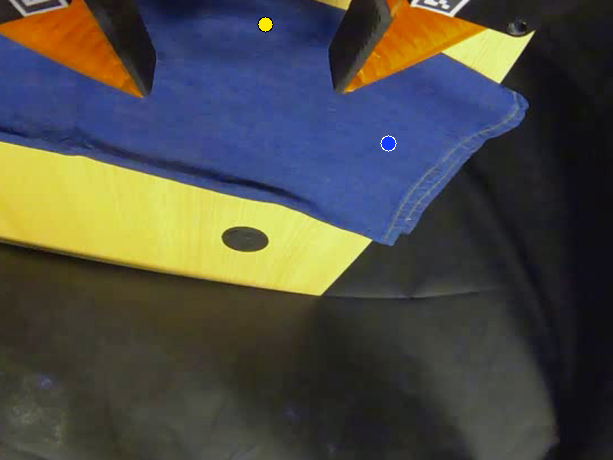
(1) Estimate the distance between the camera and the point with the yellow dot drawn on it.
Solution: Roughly 17.1 centimetres from the viewpoint.
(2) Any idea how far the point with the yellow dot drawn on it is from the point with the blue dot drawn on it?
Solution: Somewhere around 13.6 centimetres.
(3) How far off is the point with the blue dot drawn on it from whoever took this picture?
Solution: It's roughly 26.3 centimetres from the lens.
